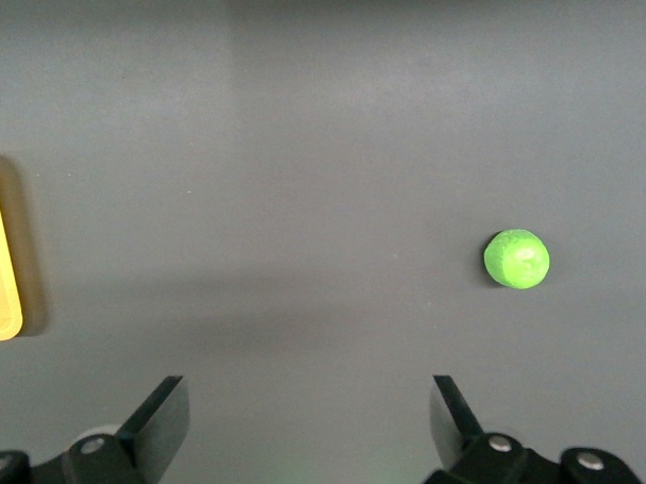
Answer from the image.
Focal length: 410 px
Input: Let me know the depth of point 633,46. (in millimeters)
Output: Close to 499mm.
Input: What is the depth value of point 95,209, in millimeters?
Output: 561mm from the camera.
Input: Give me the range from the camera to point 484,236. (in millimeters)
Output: About 556mm.
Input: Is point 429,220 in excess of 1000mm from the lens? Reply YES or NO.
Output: NO
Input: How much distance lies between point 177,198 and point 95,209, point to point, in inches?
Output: I'd say 4.5in.
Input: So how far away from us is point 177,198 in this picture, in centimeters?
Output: That's 55.5cm.
